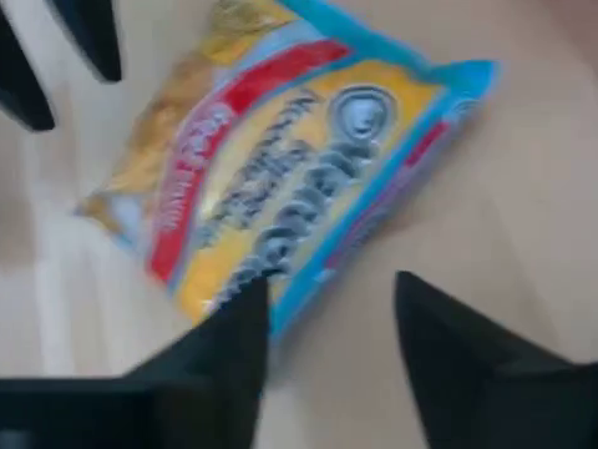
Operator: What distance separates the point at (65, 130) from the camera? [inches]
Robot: ~9.5 in
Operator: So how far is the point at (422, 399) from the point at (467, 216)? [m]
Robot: ~0.075 m
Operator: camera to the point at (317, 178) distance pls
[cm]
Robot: ~13.9 cm
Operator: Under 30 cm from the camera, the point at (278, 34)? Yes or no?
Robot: yes
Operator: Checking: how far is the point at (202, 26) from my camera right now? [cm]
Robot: ~21.2 cm
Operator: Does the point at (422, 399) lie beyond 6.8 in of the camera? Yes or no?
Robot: no
